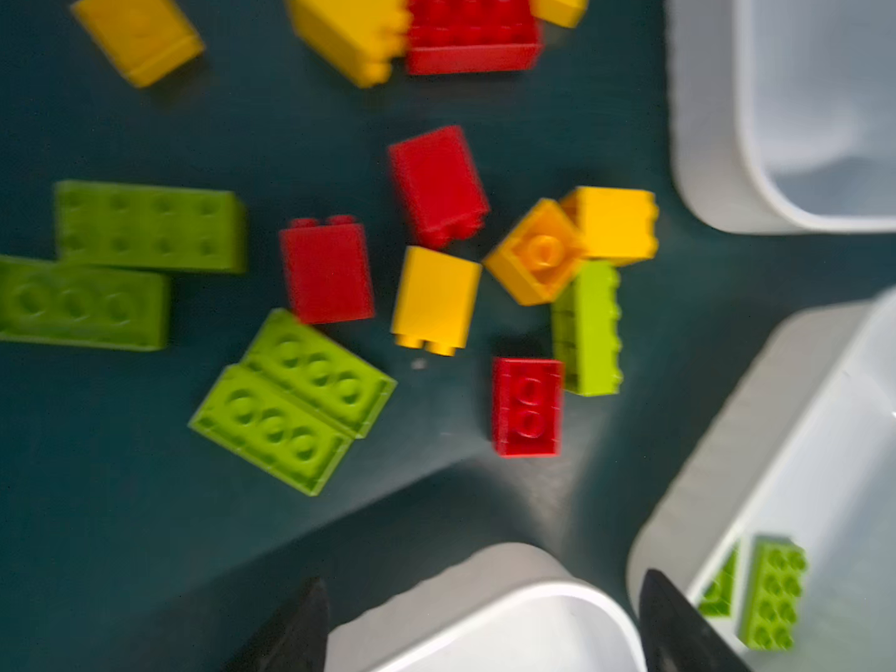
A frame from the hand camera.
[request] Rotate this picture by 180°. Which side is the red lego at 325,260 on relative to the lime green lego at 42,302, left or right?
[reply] left
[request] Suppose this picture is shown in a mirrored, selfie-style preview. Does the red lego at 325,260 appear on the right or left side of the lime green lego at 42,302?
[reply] left
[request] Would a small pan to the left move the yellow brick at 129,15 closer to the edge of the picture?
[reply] no
